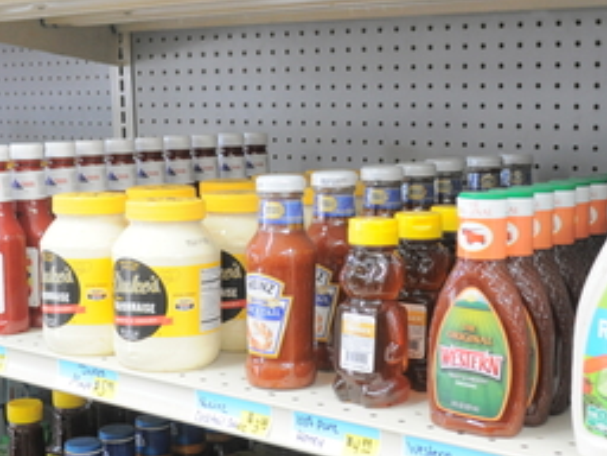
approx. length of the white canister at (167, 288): 6 inches
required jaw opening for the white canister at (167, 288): 4 inches
